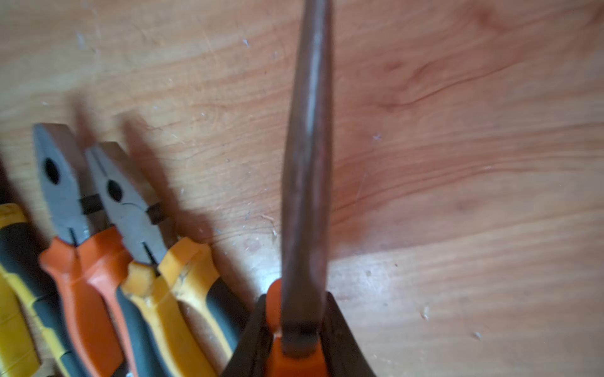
- the orange-handled metal pliers near (88, 277) camera depth: 11.4 centimetres.
- the surface at (502, 330) z-depth: 10.9 centimetres.
- true distance the surface at (502, 330) to the orange-handled metal pliers near (88, 277): 21.9 centimetres.
- farther item, the surface at (247, 346) vs the surface at (210, 284): The surface at (210, 284).
- distance camera to the surface at (114, 56): 10.8 centimetres.
- the surface at (174, 337) camera range: 12.3 centimetres.
